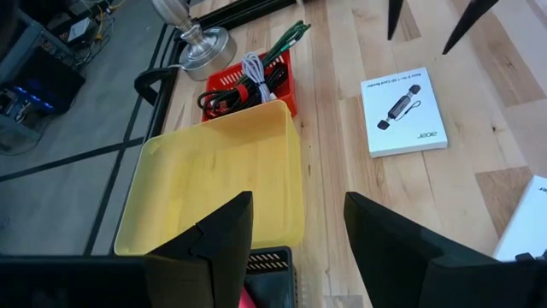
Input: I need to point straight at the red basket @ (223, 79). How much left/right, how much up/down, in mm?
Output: 103 millimeters left, then 16 millimeters up
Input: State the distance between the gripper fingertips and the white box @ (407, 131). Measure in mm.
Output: About 267 millimeters
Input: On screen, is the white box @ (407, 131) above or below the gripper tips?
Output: Above
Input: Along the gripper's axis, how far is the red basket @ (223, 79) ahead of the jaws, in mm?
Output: About 407 millimeters
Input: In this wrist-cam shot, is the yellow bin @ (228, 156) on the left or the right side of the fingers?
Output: Left
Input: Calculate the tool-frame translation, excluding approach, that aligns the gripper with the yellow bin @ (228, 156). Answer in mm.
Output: 87 millimeters left, then 99 millimeters down
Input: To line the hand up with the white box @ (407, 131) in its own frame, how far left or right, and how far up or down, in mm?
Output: 145 millimeters right, then 28 millimeters down
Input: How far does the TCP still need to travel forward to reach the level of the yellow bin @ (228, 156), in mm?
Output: About 327 millimeters
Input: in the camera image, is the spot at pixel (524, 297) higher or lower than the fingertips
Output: Lower
